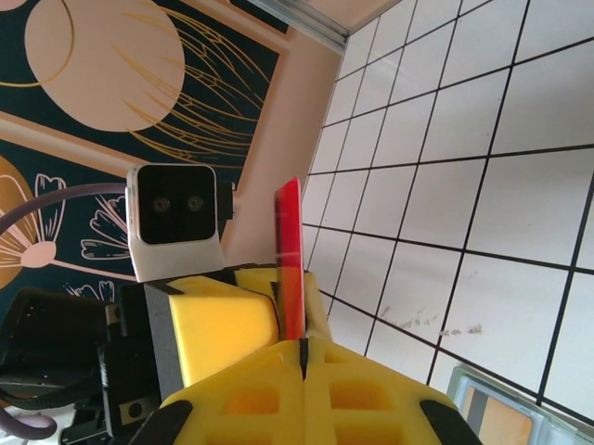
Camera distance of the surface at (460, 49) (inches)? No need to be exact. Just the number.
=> 18
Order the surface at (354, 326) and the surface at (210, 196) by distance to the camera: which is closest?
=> surface at (210, 196)
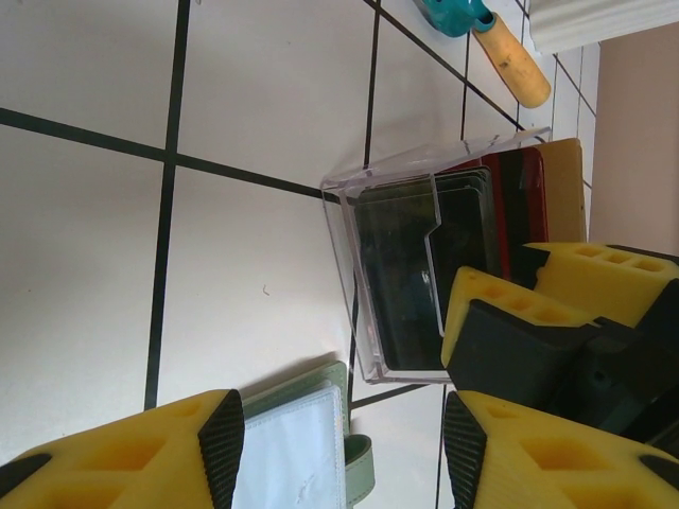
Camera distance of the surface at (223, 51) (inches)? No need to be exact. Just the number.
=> 6
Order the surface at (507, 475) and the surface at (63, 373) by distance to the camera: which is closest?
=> surface at (507, 475)
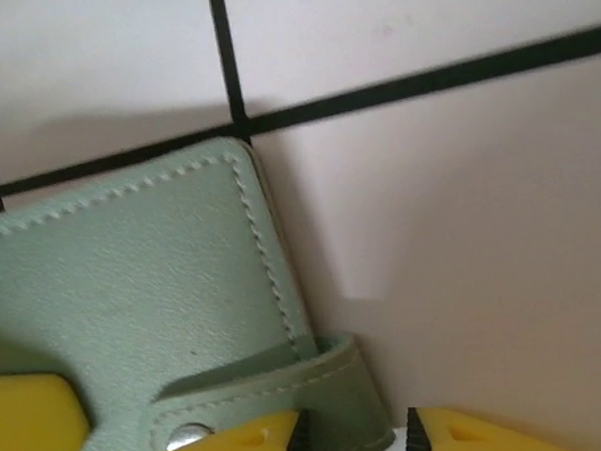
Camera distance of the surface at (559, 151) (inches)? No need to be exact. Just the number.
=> 3
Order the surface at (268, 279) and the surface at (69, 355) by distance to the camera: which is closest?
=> surface at (268, 279)
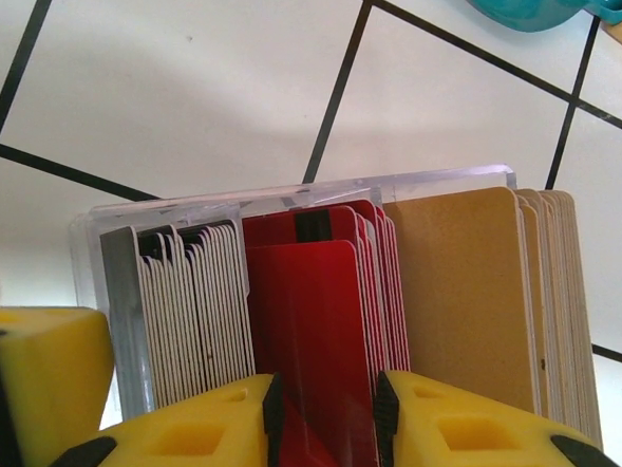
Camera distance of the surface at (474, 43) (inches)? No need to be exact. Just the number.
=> 7
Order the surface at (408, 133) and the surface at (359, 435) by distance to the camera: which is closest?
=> surface at (359, 435)
